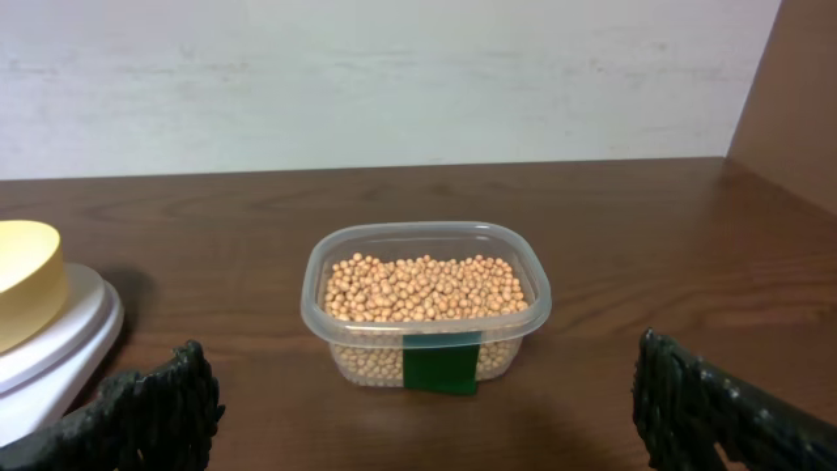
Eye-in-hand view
Sliding the white scale @ (47, 366) straight sideways out of the frame, which way is the shorter trip, right or left?
Left
Suppose the white scale @ (47, 366) gets nudged to the right in the picture; would it end up more centred?
Yes
